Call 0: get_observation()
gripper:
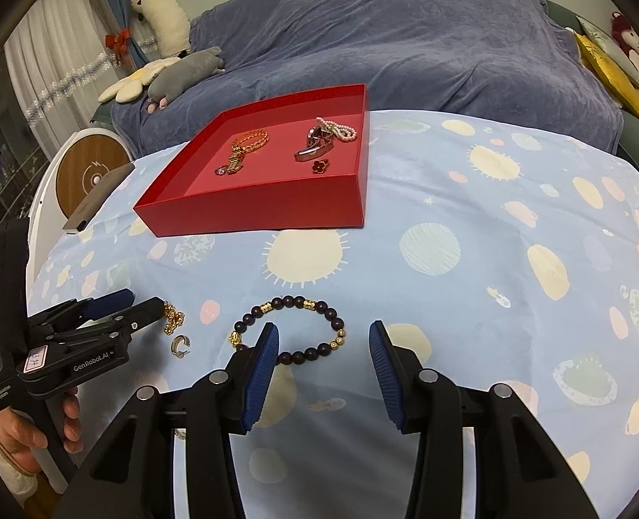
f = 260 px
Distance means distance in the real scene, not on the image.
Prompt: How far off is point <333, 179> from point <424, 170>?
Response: 117 mm or so.

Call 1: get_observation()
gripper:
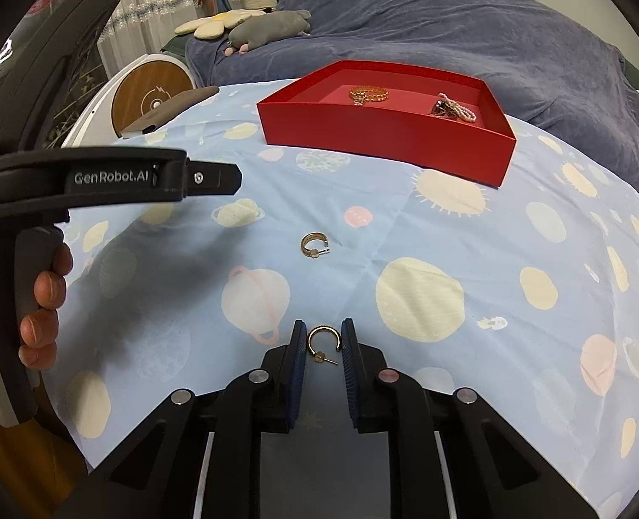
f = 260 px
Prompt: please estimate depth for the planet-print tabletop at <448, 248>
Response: The depth is 151 mm.

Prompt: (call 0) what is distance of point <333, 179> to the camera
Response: Close to 165 mm.

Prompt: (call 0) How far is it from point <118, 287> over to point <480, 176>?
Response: It's about 405 mm.

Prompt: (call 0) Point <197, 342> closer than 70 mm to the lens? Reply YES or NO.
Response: NO

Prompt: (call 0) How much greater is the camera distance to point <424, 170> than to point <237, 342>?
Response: Approximately 68 mm.

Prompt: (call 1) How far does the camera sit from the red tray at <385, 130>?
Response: Looks like 191 mm.

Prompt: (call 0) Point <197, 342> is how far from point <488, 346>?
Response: roughly 195 mm

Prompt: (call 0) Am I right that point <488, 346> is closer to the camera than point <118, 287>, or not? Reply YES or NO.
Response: YES

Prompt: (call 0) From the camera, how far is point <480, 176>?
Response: That's 212 mm.

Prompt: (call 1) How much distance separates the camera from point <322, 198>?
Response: Approximately 190 mm.

